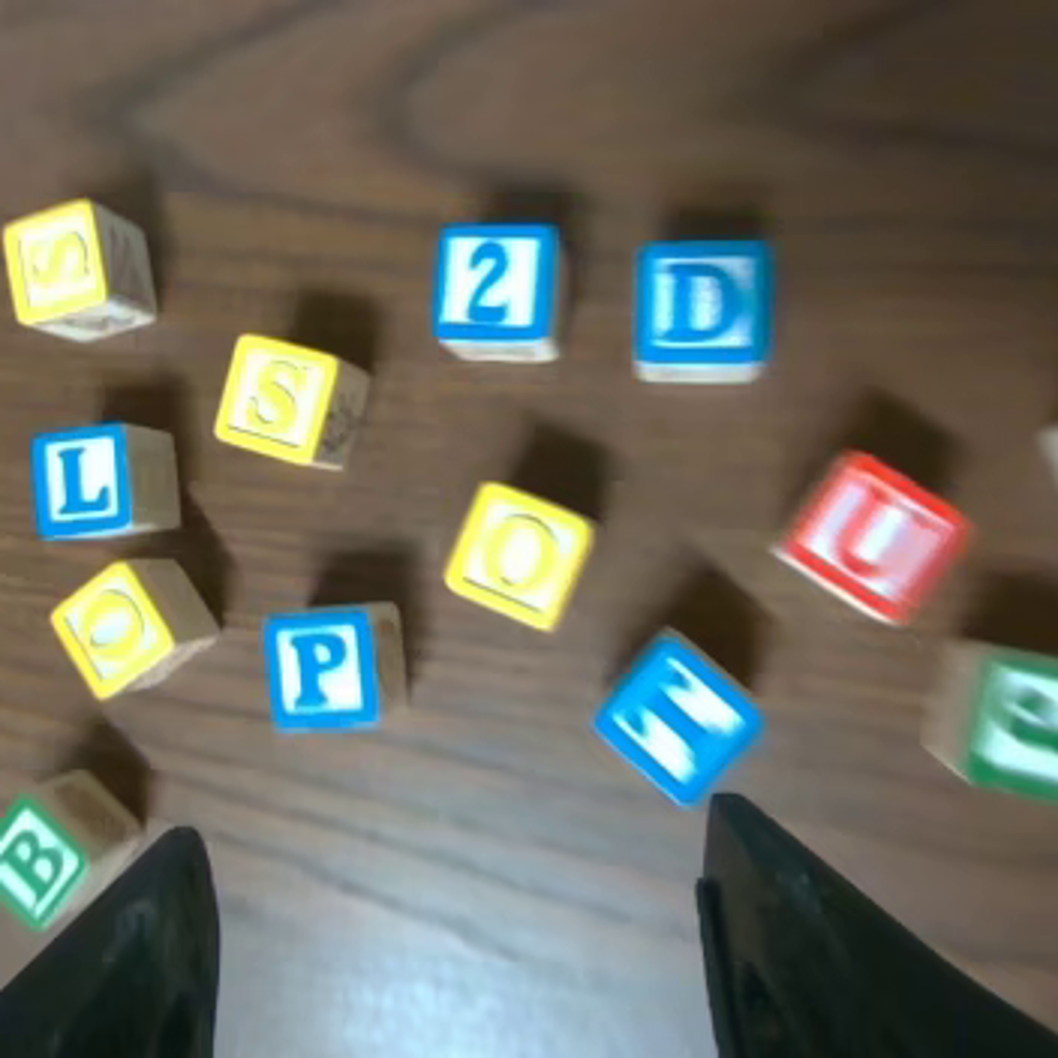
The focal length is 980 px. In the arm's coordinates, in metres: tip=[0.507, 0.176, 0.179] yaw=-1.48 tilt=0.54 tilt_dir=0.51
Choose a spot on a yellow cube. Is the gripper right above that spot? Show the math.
Yellow cube: pixel (521, 545)
Spot straight below the gripper: (587, 701)
Offset right in the image ≈ -0.014 m
Offset up in the image ≈ 0.041 m
Image right, in the arm's axes = (cos(yaw), sin(yaw)) = (cos(-1.48), sin(-1.48)) = (0.091, -0.996)
Image up, in the arm's axes = (-sin(yaw), cos(yaw)) = (0.996, 0.091)
Move = offset right · image right + offset up · image up = -0.014 · (0.091, -0.996) + 0.041 · (0.996, 0.091) = (0.040, 0.018) m
New position = tip + move = (0.507, 0.176) + (0.040, 0.018) = (0.547, 0.194) m
Distance to move = √(0.040² + 0.018²) = 0.044 m
Lined up (within 0.02 m)? 0.044 ≥ 0.02, so no
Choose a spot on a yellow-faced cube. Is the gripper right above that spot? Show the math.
Yellow-faced cube: pixel (73, 244)
Spot straight below the gripper: (587, 701)
Offset right in the image ≈ -0.141 m
Offset up in the image ≈ 0.127 m
Image right, in the arm's axes = (cos(yaw), sin(yaw)) = (cos(-1.48), sin(-1.48)) = (0.091, -0.996)
Image up, in the arm's axes = (-sin(yaw), cos(yaw)) = (0.996, 0.091)
Move = offset right · image right + offset up · image up = -0.141 · (0.091, -0.996) + 0.127 · (0.996, 0.091) = (0.114, 0.152) m
New position = tip + move = (0.507, 0.176) + (0.114, 0.152) = (0.621, 0.328) m
Distance to move = √(0.114² + 0.152²) = 0.190 m
Lined up (within 0.02 m)? 0.190 ≥ 0.02, so no
